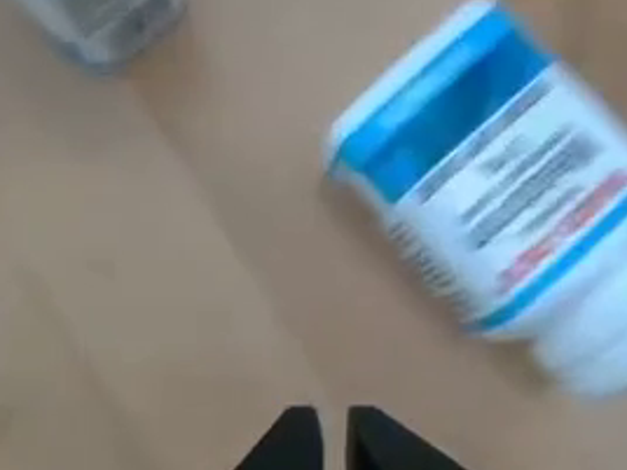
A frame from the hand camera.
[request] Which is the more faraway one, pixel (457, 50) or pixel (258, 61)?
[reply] pixel (258, 61)
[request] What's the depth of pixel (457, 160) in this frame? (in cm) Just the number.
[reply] 15.8
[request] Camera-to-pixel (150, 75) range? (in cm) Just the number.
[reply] 20.2
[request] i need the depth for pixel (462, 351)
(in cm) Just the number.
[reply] 19.2
